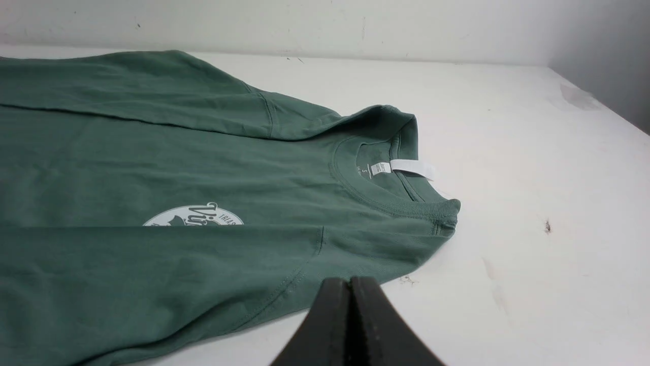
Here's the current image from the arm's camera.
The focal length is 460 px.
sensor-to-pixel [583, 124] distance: 0.59 meters
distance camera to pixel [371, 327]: 0.09 meters
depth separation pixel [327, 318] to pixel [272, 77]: 0.54 meters
